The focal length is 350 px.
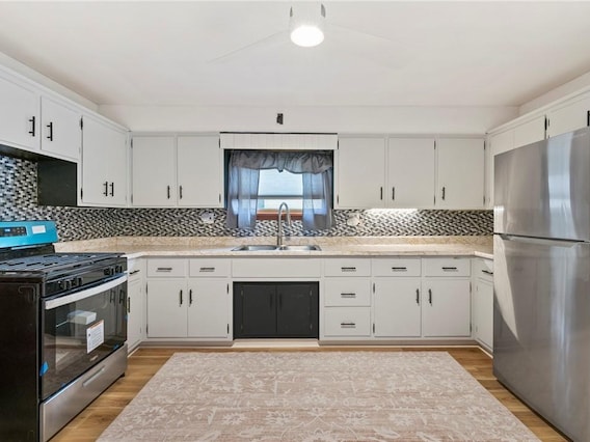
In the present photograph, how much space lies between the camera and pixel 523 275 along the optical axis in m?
2.28

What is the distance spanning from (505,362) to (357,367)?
1074 millimetres

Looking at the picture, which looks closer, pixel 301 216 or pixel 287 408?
pixel 287 408

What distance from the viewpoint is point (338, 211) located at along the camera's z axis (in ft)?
13.0

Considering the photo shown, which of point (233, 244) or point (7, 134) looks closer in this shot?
point (7, 134)

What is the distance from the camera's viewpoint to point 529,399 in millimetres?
2226

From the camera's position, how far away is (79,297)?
2.17 m

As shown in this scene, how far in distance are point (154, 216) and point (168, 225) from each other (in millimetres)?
194

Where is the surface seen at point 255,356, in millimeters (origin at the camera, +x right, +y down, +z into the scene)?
(-352, 1196, 3116)

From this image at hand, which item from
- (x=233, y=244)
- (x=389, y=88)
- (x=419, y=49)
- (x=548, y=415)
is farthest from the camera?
(x=233, y=244)

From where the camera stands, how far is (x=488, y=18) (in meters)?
2.04

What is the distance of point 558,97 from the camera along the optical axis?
3120 mm

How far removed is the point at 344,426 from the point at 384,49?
2432mm

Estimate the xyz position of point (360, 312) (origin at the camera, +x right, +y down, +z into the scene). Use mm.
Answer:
(636, 884, 3385)

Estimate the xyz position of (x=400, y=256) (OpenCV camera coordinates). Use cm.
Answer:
(102, 35, 339)

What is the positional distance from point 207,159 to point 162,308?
5.11ft

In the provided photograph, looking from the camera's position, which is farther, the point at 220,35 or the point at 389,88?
the point at 389,88

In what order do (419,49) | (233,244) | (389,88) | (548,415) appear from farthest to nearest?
(233,244) > (389,88) > (419,49) > (548,415)

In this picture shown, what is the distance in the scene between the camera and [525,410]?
2.26 meters

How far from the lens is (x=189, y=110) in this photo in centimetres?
377

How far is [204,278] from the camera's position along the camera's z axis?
3370mm

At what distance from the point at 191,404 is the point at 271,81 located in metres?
2.56

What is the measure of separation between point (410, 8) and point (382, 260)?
2.13 meters
